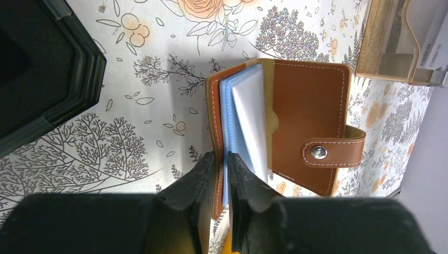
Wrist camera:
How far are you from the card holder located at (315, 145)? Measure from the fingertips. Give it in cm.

5.9 cm.

